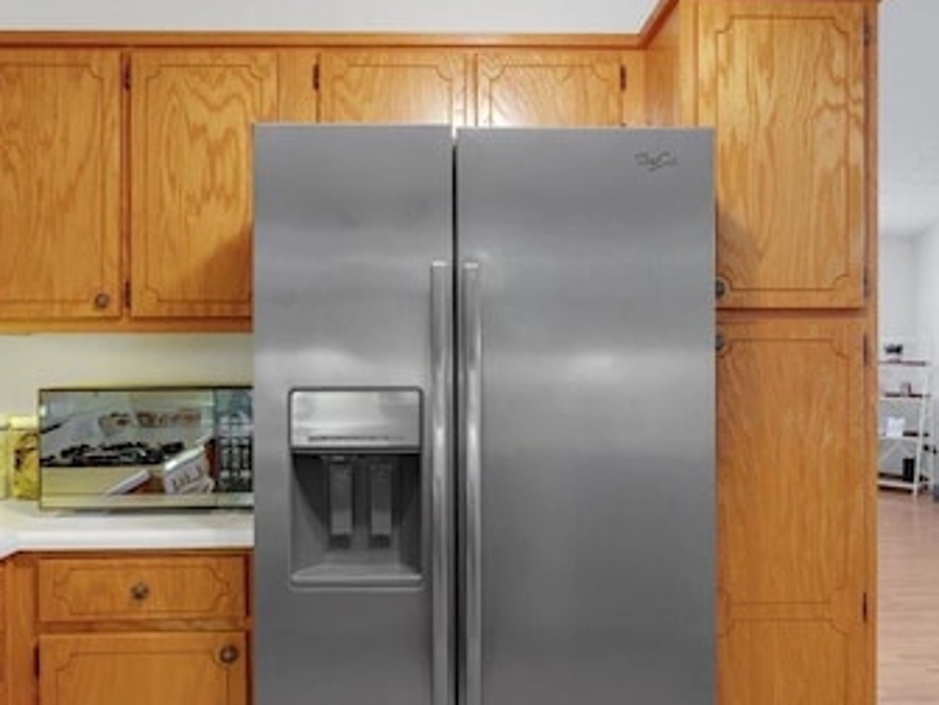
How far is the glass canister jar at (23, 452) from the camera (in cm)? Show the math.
Edge pixels: (24, 415), (25, 500)
Real size ≈ 25.8 cm
Apparent size = √((25 − 24)² + (500 − 415)²) = 85 px
Focal length ≈ 770 px
Depth = focal length × real size ÷ apparent size = 770 × 25.8 ÷ 85 = 233.7 cm
